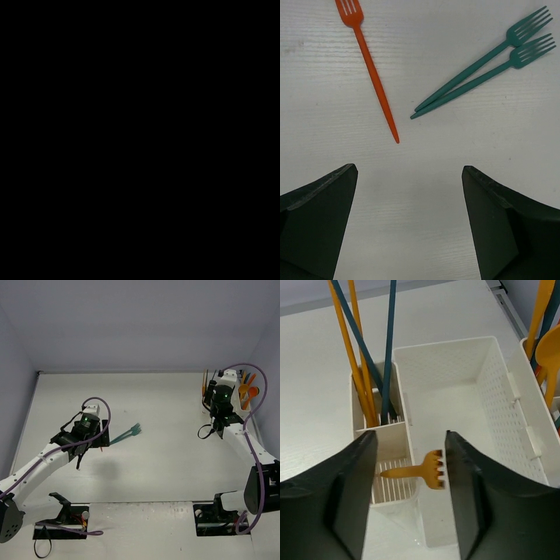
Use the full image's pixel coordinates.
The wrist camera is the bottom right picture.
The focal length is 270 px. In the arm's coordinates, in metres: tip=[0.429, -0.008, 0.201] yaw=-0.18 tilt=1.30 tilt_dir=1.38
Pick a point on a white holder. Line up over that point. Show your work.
White holder: at (495, 367)
Where the gripper would land: (407, 483)
Offset right in the picture: about 0.099 m
Offset up in the picture: about 0.124 m
Picture right, in the arm's axes = (cos(yaw), sin(yaw)) = (cos(-0.18), sin(-0.18)) = (0.984, -0.179)
Picture up, in the arm's axes = (-sin(yaw), cos(yaw)) = (0.179, 0.984)
Move = offset right * picture right + offset up * picture up = 0.099 * (0.984, -0.179) + 0.124 * (0.179, 0.984) = (0.120, 0.104) m
Target = tip + move = (0.429, -0.008) + (0.120, 0.104) = (0.549, 0.096) m
Distance to move = sqrt(0.120^2 + 0.104^2) = 0.159 m
Lined up to begin with (within 0.02 m)? 0.159 >= 0.02, so no
